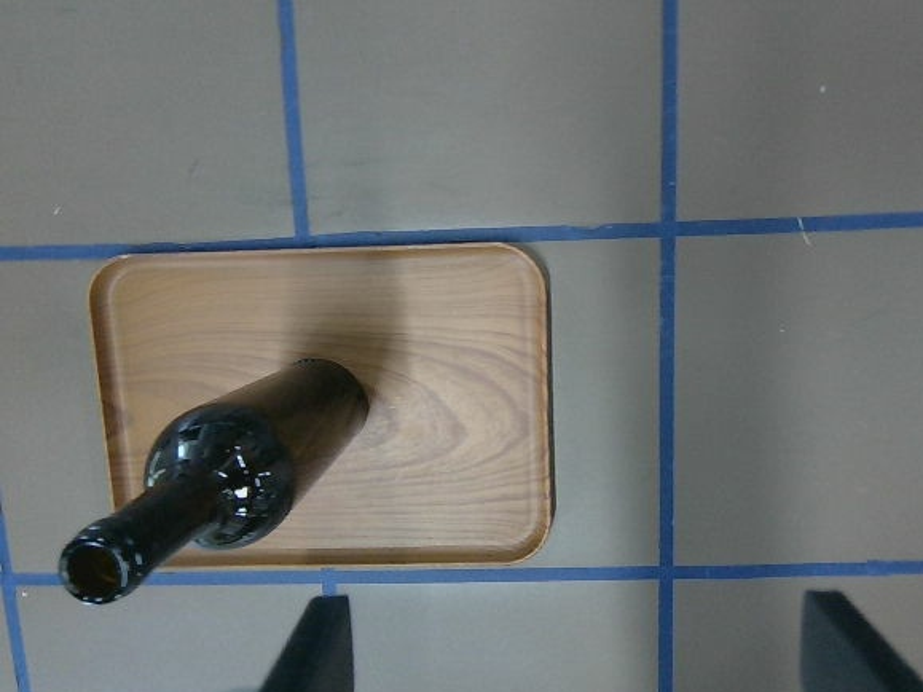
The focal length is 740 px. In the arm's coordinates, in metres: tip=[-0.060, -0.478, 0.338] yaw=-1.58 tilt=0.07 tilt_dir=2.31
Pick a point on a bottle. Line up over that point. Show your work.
Bottle: pixel (228, 467)
Going straight down, the gripper lands at: (560, 353)
Error right in the image ≈ -0.153 m
Error up in the image ≈ -0.023 m
Image right, in the arm's axes = (cos(yaw), sin(yaw)) = (cos(-1.58), sin(-1.58)) = (-0.009, -1.000)
Image up, in the arm's axes = (-sin(yaw), cos(yaw)) = (1.000, -0.009)
Move = error right × image right + error up × image up = -0.153 × (-0.009, -1.000) + (-0.023) × (1.000, -0.009) = (-0.022, 0.153) m
Goal = tip + move = (-0.060, -0.478) + (-0.022, 0.153) = (-0.082, -0.325) m
Distance to move = √((-0.022)² + 0.153²) = 0.155 m
Already lined up (within 0.02 m)? 0.155 ≥ 0.02, so no
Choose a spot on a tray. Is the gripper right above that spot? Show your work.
Tray: pixel (437, 327)
Going straight down, the gripper lands at: (560, 353)
Error right in the image ≈ -0.082 m
Error up in the image ≈ 0.018 m
Image right, in the arm's axes = (cos(yaw), sin(yaw)) = (cos(-1.58), sin(-1.58)) = (-0.009, -1.000)
Image up, in the arm's axes = (-sin(yaw), cos(yaw)) = (1.000, -0.009)
Move = error right × image right + error up × image up = -0.082 × (-0.009, -1.000) + 0.018 × (1.000, -0.009) = (0.019, 0.082) m
Goal = tip + move = (-0.060, -0.478) + (0.019, 0.082) = (-0.041, -0.396) m
Distance to move = √(0.019² + 0.082²) = 0.084 m
Lined up (within 0.02 m)? 0.084 ≥ 0.02, so no
